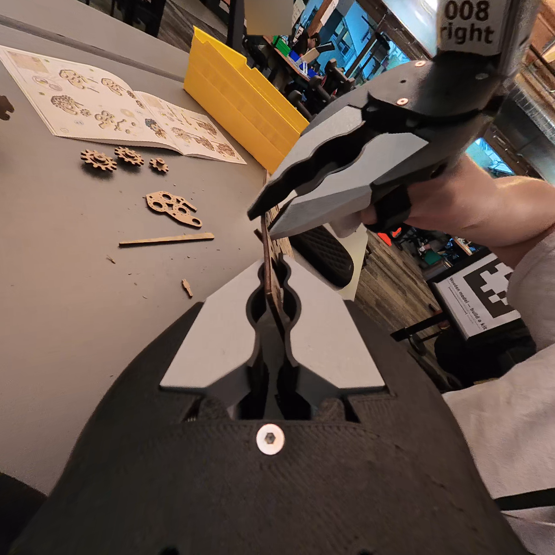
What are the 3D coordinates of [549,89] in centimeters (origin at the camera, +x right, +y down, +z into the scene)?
(464.3, -320.3, 397.2)

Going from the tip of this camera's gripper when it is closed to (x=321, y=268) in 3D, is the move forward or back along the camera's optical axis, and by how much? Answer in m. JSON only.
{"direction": "forward", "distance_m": 0.246}

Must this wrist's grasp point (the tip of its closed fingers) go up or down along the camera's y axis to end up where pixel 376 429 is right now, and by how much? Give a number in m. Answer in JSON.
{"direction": "down", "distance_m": 0.050}

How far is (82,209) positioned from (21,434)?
171 mm

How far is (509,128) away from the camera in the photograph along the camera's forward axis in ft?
15.099

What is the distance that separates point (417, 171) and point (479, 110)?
4.8 cm

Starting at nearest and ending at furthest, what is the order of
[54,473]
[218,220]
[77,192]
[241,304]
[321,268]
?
[241,304] → [54,473] → [77,192] → [218,220] → [321,268]

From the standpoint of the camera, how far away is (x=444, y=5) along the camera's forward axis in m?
0.129

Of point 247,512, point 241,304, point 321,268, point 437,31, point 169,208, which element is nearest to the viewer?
point 247,512

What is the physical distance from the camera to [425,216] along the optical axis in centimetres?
20.0

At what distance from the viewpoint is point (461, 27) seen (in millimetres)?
131

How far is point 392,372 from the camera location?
0.221 ft

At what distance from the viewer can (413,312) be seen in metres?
2.669

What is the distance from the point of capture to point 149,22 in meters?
1.774

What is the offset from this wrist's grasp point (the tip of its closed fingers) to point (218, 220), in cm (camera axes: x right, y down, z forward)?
(-7.9, -6.2, 16.3)

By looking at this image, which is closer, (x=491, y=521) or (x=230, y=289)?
(x=491, y=521)

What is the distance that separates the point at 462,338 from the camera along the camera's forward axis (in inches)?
25.02

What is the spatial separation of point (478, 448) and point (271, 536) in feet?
0.961

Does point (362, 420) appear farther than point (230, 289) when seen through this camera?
No

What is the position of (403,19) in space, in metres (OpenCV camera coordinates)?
(2.425, -4.952, 4.475)

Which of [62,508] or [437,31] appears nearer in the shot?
[62,508]

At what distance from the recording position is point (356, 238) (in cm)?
63.8

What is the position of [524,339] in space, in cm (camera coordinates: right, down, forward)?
(112.1, 28.2, 105.5)

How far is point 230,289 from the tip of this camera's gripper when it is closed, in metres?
0.058

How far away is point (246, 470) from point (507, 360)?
1557 mm

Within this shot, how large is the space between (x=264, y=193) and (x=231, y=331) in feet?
0.306

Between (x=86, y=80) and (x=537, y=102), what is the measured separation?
6.571 meters
